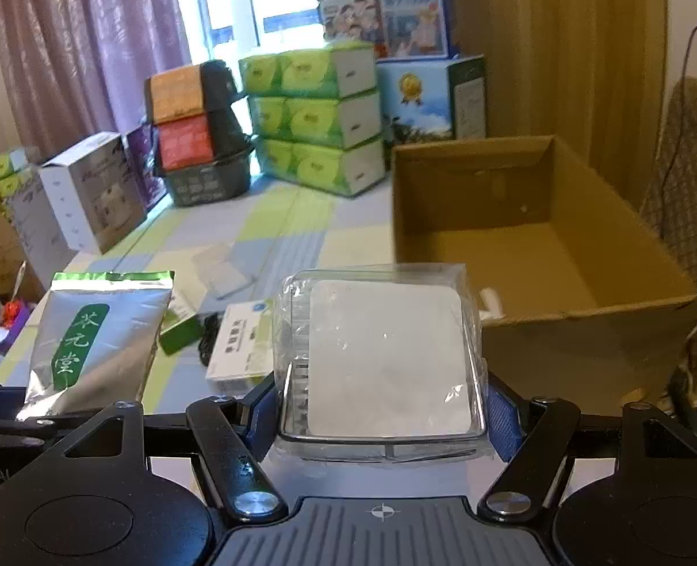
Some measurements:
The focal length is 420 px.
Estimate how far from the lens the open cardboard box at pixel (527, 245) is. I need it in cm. 51.7 cm
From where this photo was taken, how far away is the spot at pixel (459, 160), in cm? 50.6 cm
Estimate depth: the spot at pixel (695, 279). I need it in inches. 24.5 in
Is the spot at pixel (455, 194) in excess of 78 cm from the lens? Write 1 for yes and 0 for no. 0
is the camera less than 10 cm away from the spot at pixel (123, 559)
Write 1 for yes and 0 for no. 1
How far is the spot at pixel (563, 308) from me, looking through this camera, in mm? 420 mm
